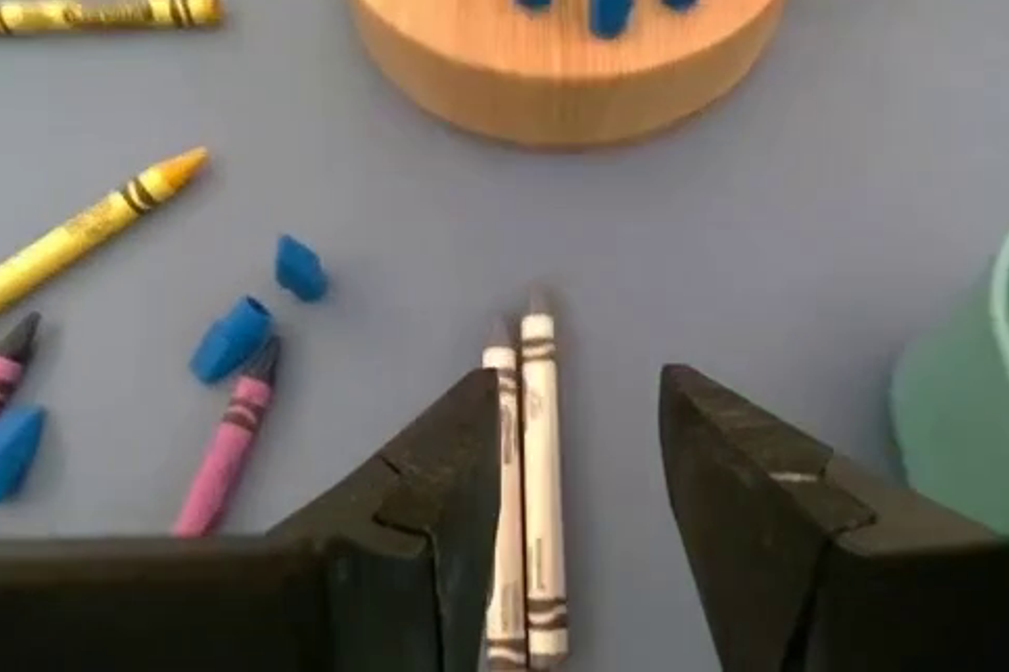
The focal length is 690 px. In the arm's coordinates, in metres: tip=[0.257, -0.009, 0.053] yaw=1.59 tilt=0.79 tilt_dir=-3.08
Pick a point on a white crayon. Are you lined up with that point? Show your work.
White crayon: at (546, 574)
Going straight down, the gripper lands at: (569, 478)
Offset right in the picture: about -0.006 m
Offset up in the picture: about -0.022 m
Picture right, in the arm's axes = (cos(yaw), sin(yaw)) = (cos(1.59), sin(1.59)) = (-0.019, 1.000)
Picture up, in the arm's axes = (-sin(yaw), cos(yaw)) = (-1.000, -0.019)
Move = offset right * picture right + offset up * picture up = -0.006 * (-0.019, 1.000) + (-0.022) * (-1.000, -0.019) = (0.022, -0.006) m
Target = tip + move = (0.257, -0.009) + (0.022, -0.006) = (0.279, -0.015) m
Length of the move = sqrt(0.022^2 + (-0.006)^2) = 0.023 m
Lined up (within 0.02 m)? 0.023 >= 0.02, so no
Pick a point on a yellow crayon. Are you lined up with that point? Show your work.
Yellow crayon: at (11, 278)
Going straight down, the gripper lands at: (569, 478)
Offset right in the picture: about -0.149 m
Offset up in the picture: about 0.052 m
Picture right, in the arm's axes = (cos(yaw), sin(yaw)) = (cos(1.59), sin(1.59)) = (-0.019, 1.000)
Picture up, in the arm's axes = (-sin(yaw), cos(yaw)) = (-1.000, -0.019)
Move = offset right * picture right + offset up * picture up = -0.149 * (-0.019, 1.000) + 0.052 * (-1.000, -0.019) = (-0.049, -0.150) m
Target = tip + move = (0.257, -0.009) + (-0.049, -0.150) = (0.208, -0.159) m
Length of the move = sqrt((-0.049)^2 + (-0.150)^2) = 0.158 m
Lined up (within 0.02 m)? 0.158 >= 0.02, so no
